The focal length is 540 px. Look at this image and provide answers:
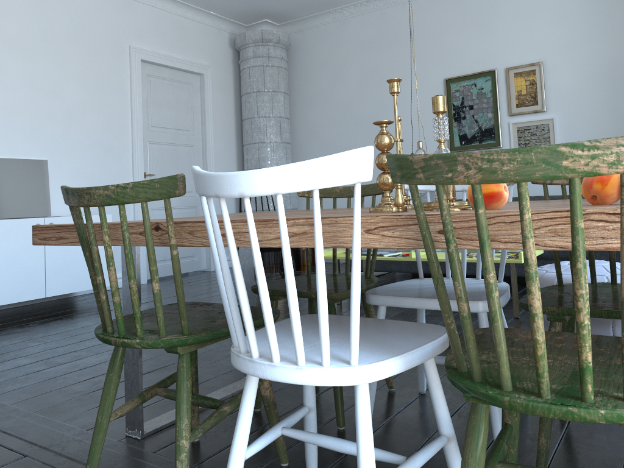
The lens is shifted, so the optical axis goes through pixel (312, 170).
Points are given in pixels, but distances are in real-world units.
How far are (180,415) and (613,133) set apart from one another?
16.0 ft

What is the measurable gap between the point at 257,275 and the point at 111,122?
189 inches

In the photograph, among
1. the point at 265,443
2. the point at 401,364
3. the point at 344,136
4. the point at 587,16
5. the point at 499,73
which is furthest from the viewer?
the point at 344,136

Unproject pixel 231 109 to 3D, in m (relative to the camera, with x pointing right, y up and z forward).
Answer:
(-1.03, 0.77, 6.83)

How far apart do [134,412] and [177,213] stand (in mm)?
4376

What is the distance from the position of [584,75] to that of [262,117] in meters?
3.51

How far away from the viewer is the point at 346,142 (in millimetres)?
6552

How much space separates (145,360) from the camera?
269cm

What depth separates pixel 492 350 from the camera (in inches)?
41.3

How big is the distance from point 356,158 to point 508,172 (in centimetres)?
27

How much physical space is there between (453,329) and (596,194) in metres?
0.48

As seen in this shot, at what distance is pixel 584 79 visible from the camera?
201 inches

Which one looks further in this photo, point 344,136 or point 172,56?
point 344,136

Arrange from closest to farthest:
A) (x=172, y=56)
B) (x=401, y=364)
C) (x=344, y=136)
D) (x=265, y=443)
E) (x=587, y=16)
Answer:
(x=401, y=364) < (x=265, y=443) < (x=587, y=16) < (x=172, y=56) < (x=344, y=136)

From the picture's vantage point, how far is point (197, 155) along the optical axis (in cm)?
636

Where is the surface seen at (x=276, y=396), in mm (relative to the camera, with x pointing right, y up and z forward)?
(-137, -884, 2096)

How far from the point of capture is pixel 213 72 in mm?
6614

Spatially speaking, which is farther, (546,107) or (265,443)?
(546,107)

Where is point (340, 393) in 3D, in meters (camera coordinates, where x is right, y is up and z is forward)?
(0.09, -0.74, 1.79)

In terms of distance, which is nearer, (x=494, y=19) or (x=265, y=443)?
(x=265, y=443)

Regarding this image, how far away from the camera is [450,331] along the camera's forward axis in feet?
3.02

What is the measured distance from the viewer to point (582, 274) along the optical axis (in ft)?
2.45

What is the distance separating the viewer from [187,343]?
129 cm
